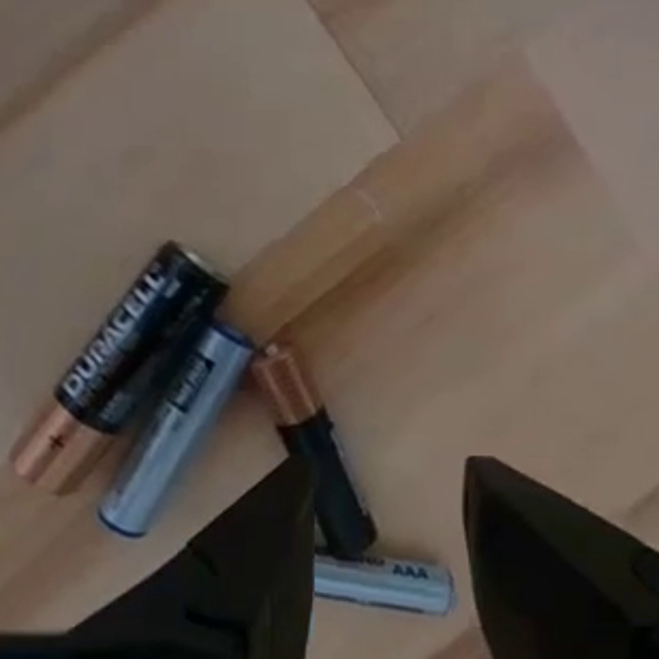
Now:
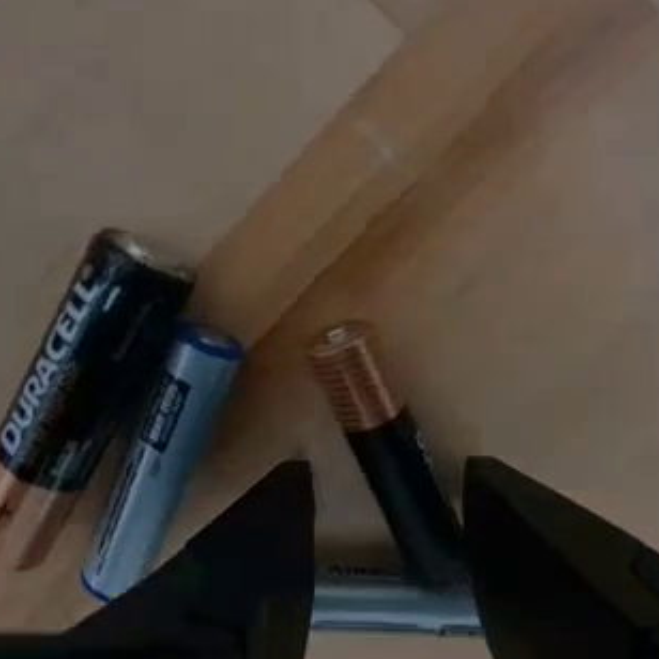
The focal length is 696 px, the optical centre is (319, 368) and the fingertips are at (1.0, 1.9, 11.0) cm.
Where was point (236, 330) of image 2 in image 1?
[251, 329]
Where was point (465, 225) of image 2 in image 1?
[425, 275]
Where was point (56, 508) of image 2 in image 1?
[97, 446]
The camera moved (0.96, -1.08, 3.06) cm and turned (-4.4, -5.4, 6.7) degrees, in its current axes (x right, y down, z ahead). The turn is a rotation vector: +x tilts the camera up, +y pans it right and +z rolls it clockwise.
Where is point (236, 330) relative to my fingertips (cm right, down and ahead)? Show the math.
In image 1: (251, 329)
Lens distortion: small
Corrected for the turn = (251, 329) rotated by (4.4, 5.4, -6.7) degrees = (309, 280)
Shift in x = 309 - 236 = 73 px
Pixels from centre = 309 - 319 = -10 px
Depth = (focal length · move right - pixels from centre · move ahead) / shift = (696 · 0.96 - (-10) · 3.06) / 73 = (668.16 - (-30.6)) / 73 = 698.76 / 73 = 9.6 cm
Right of the camera = (x - centre x) · depth / focal length = (236 - 319) · 9.6 / 696 = -1.1 cm
Down from the camera = (y - centre y) · depth / focal length = (330 - 368) · 9.6 / 696 = -0.5 cm
Offset = (right, down, depth) - fingertips = (-1.1, -0.5, 9.6) - (1.0, 1.9, 11.0) = (-2.1, -2.4, -1.4) cm
Would closing now pinch that exact spot? no
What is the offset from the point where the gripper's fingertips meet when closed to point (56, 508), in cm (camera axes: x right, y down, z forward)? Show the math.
In image 1: (97, 446)
Lens distortion: small
Corrected for the turn = (97, 446) rotated by (4.4, 5.4, -6.7) degrees = (176, 412)
Shift in x = 176 - 56 = 120 px
Pixels from centre = 176 - 319 = -143 px
Depth = (focal length · move right - pixels from centre · move ahead) / shift = (696 · 0.96 - (-143) · 3.06) / 120 = (668.16 - (-437.58)) / 120 = 1105.74 / 120 = 9.2 cm
Right of the camera = (x - centre x) · depth / focal length = (56 - 319) · 9.2 / 696 = -3.5 cm
Down from the camera = (y - centre y) · depth / focal length = (508 - 368) · 9.2 / 696 = 1.9 cm
Offset = (right, down, depth) - fingertips = (-3.5, 1.9, 9.2) - (1.0, 1.9, 11.0) = (-4.5, 0.0, -1.8) cm
Would closing now pinch that exact spot? maybe
